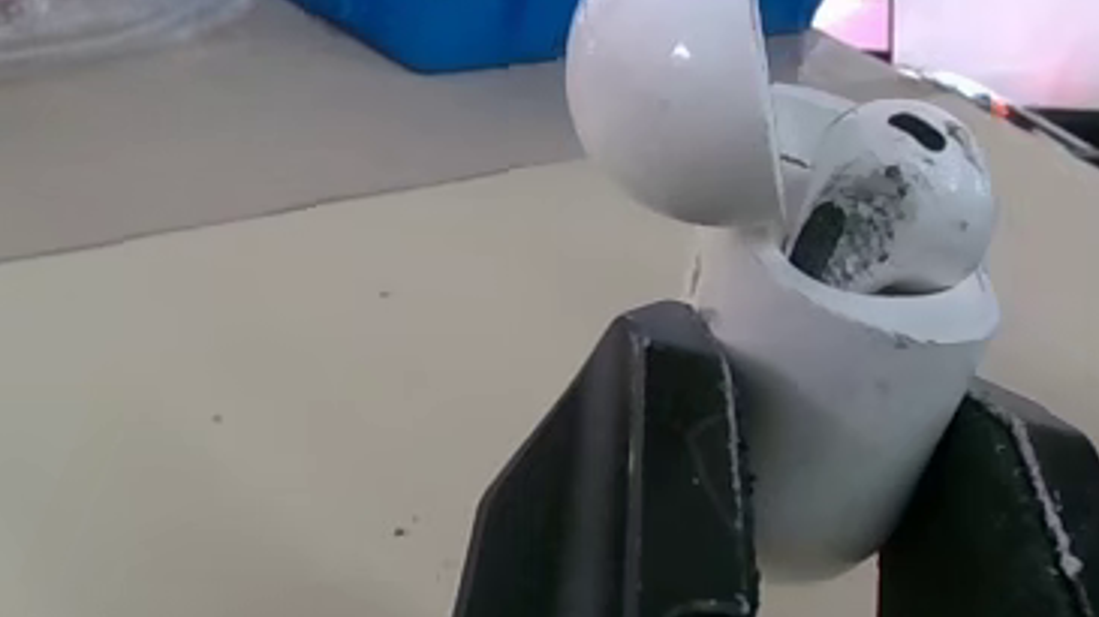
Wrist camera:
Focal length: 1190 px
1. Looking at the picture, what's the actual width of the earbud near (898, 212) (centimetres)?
about 1.3 centimetres
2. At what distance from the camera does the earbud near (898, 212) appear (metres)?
about 0.079 metres
